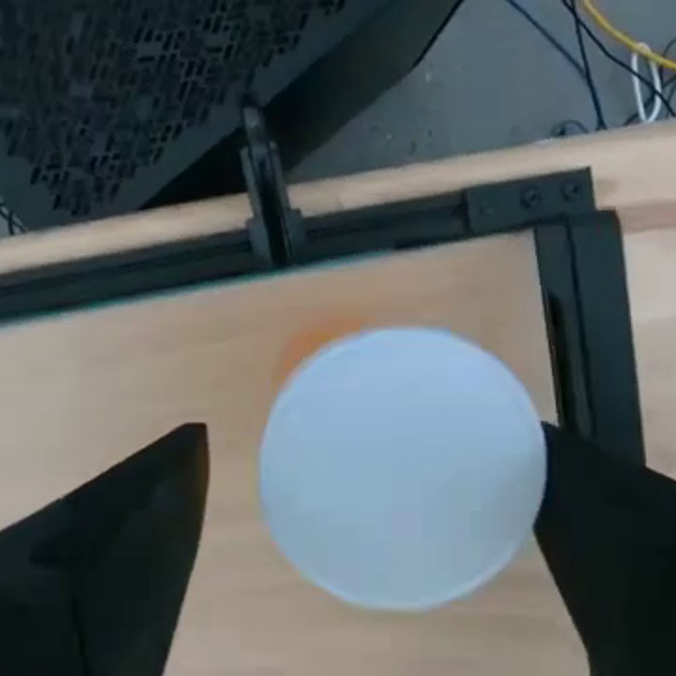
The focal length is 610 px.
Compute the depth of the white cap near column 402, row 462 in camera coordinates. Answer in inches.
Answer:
3.4 in.
